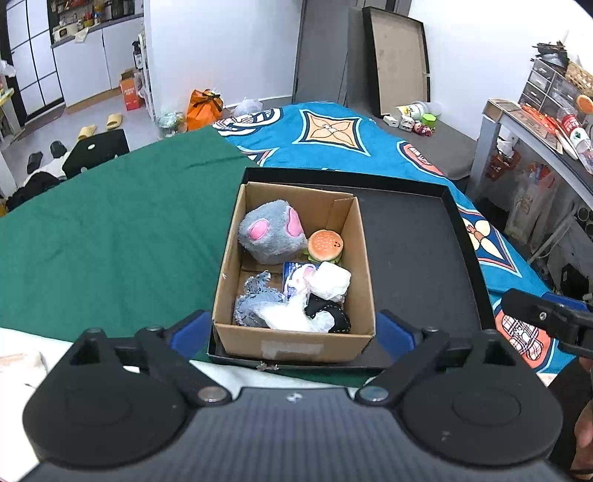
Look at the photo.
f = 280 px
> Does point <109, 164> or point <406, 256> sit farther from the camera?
It would be point <109, 164>.
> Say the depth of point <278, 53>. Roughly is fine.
It's about 141 centimeters away.
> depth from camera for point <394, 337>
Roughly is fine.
It's about 12 centimeters away.
